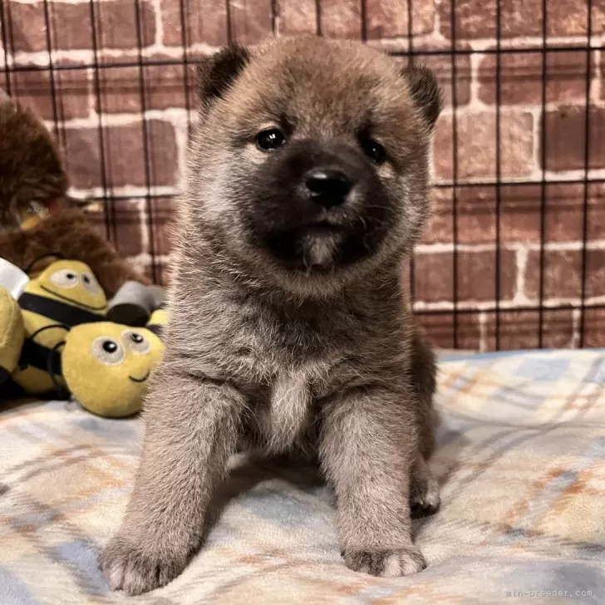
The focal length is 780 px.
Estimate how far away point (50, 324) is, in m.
0.451
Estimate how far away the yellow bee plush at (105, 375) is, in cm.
41.5
